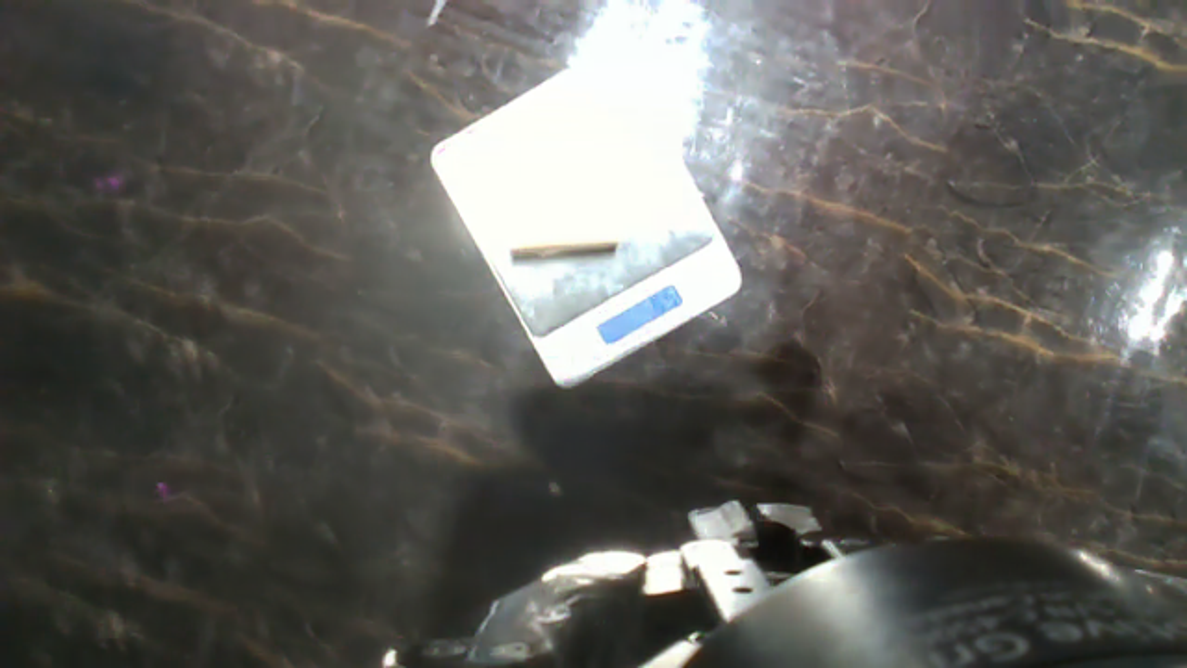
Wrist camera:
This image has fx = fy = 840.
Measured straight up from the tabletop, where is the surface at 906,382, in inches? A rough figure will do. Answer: Roughly 0 in
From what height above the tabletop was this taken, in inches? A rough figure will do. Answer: Roughly 16 in
